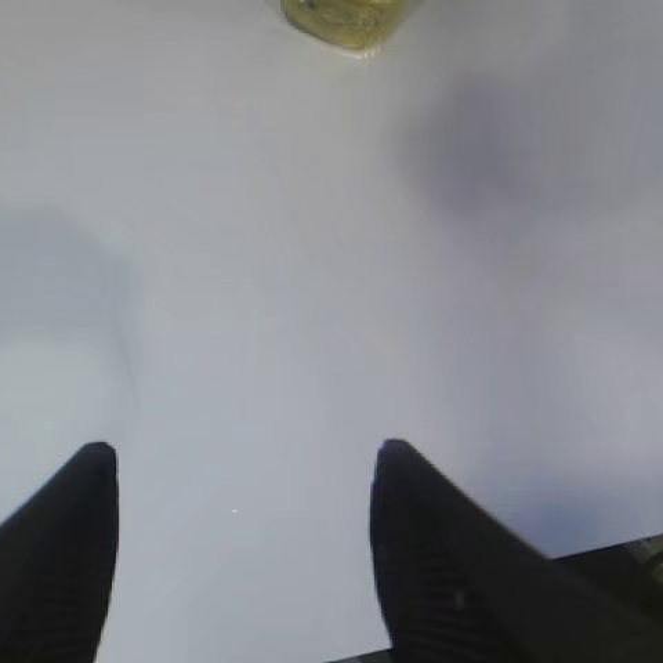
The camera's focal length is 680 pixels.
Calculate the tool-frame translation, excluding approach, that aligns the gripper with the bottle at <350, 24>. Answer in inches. 2.2 in right; 3.3 in up
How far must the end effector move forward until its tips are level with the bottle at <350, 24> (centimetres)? 27.1 cm
